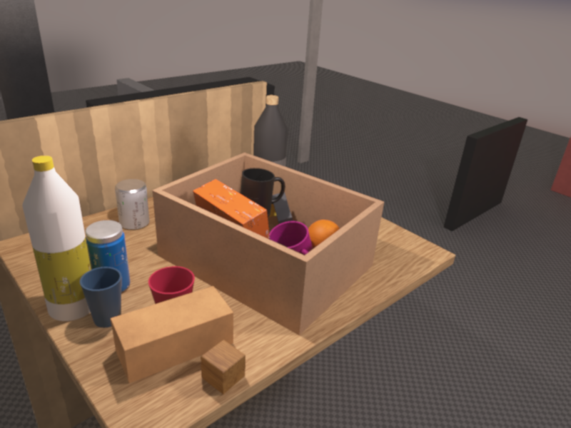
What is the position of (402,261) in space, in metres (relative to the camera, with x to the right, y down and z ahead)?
(0.282, 0.114, 1.133)

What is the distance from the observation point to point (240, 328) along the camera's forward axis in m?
0.902

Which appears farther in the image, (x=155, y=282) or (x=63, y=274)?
(x=155, y=282)

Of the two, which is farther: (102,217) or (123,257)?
(102,217)

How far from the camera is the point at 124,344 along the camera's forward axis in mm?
750

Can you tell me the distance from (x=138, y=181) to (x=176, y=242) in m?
0.244

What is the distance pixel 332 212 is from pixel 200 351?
1.481 feet

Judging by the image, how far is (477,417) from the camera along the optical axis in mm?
1700

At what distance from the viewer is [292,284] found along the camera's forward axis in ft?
2.796

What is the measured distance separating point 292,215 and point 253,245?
32.1 centimetres

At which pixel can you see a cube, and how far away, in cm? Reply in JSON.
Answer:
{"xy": [223, 367], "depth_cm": 75.0}

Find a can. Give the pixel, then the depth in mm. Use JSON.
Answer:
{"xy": [132, 204], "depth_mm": 1145}

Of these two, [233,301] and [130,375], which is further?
[233,301]

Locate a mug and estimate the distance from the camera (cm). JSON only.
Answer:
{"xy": [260, 188], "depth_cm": 100.2}

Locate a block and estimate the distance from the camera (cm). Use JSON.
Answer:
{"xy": [282, 209], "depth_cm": 109.7}

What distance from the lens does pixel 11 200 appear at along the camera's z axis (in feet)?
3.769

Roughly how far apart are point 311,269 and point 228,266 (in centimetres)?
19.4

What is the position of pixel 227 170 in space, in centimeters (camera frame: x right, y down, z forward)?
(-14.4, -10.9, 117.1)

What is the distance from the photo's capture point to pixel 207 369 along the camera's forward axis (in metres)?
0.769

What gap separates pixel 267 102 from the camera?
1.181 metres

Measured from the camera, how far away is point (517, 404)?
1.763 meters
